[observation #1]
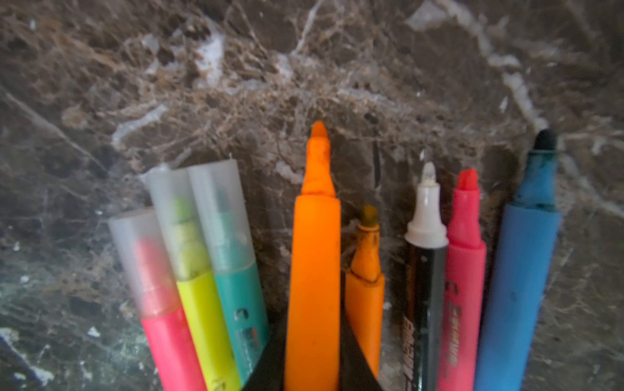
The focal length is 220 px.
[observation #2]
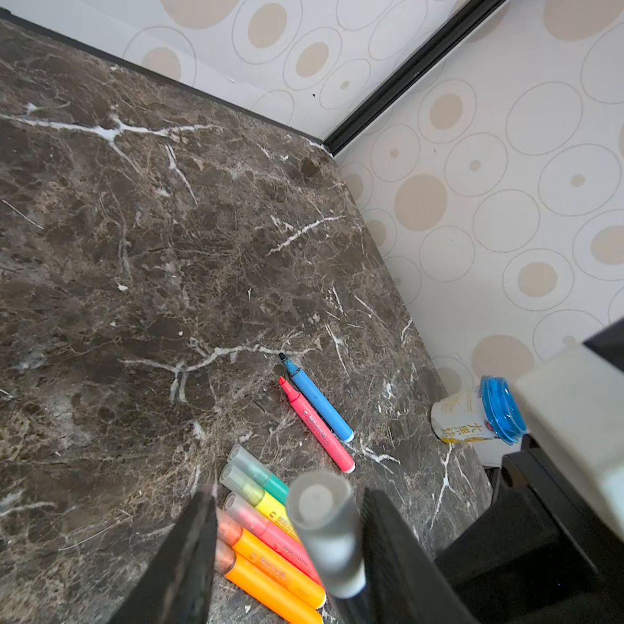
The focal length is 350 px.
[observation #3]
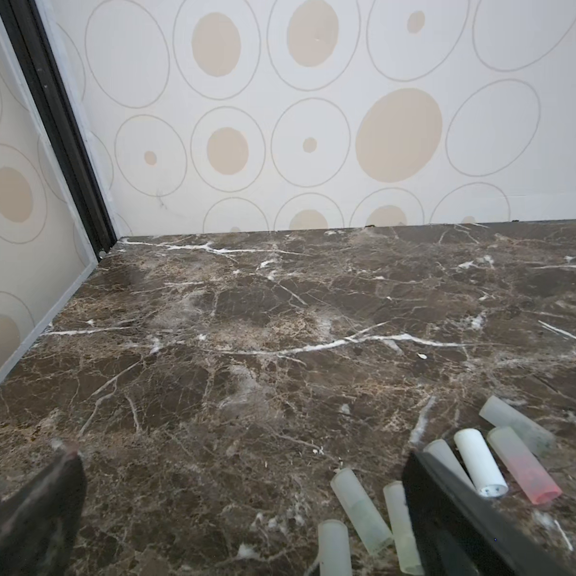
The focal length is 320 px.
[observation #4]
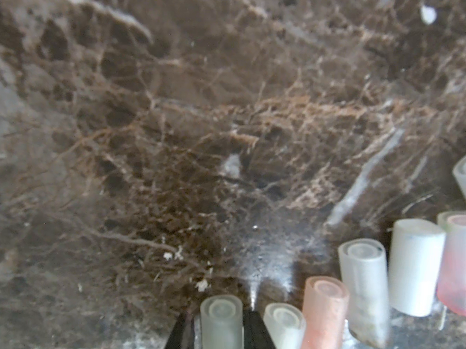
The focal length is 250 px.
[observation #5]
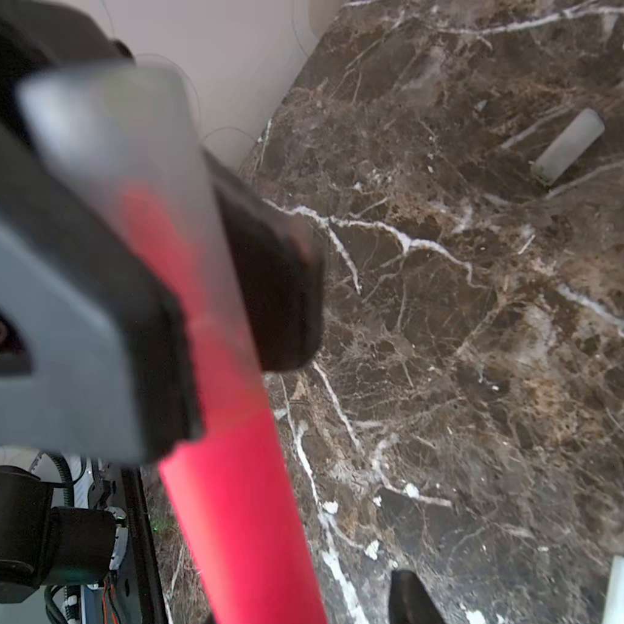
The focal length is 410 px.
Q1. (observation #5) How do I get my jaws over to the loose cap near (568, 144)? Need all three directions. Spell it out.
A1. One hundred thirty-three millimetres right / eighty-eight millimetres up / one hundred eighty-seven millimetres forward

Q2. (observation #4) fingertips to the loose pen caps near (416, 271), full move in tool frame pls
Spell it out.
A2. Seventy-two millimetres right / twenty-two millimetres up / five millimetres forward

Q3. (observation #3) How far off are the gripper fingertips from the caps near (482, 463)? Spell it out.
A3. One hundred sixty-five millimetres

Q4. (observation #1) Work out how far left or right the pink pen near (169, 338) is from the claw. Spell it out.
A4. Fifty-three millimetres left

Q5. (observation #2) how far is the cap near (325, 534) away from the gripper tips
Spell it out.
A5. Seventeen millimetres

